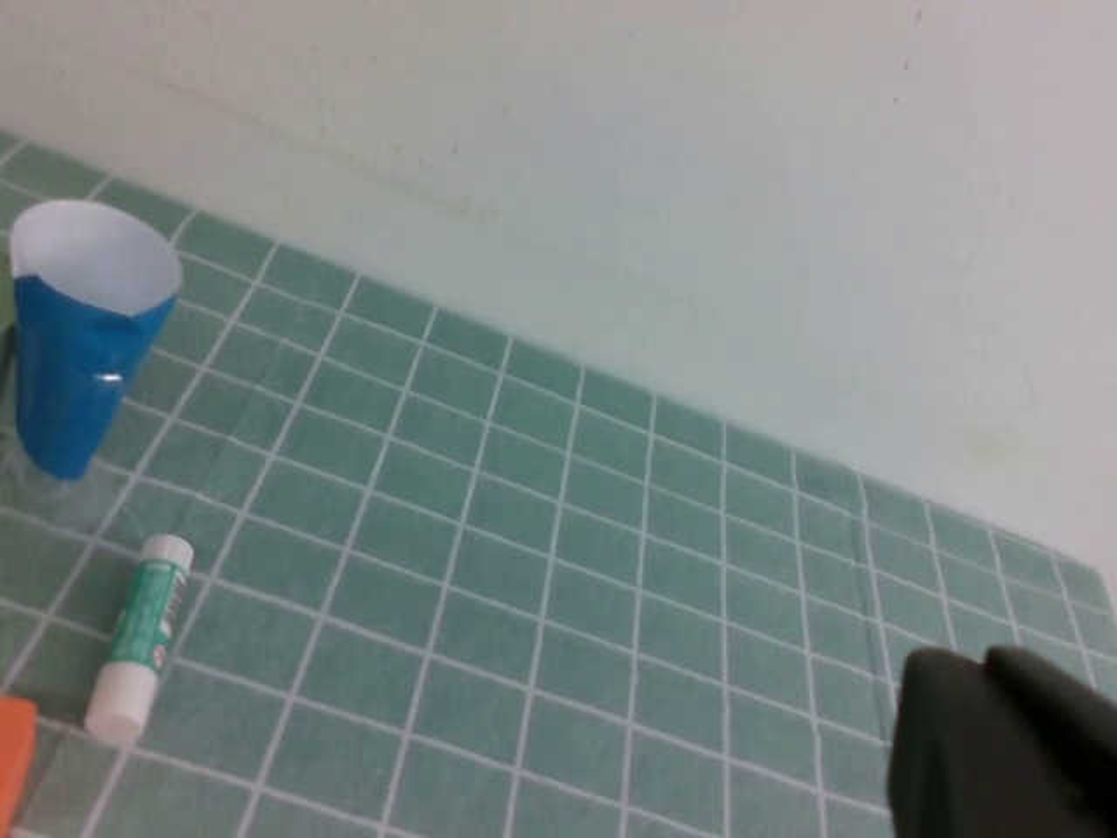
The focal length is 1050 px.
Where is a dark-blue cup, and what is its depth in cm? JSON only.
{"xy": [79, 341], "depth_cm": 36.1}
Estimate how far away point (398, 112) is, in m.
0.580
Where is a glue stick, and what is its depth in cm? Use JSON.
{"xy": [142, 638], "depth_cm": 39.7}
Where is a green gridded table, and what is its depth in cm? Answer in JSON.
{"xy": [526, 578], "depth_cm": 52.0}
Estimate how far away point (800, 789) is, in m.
0.496
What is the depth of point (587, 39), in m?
0.543
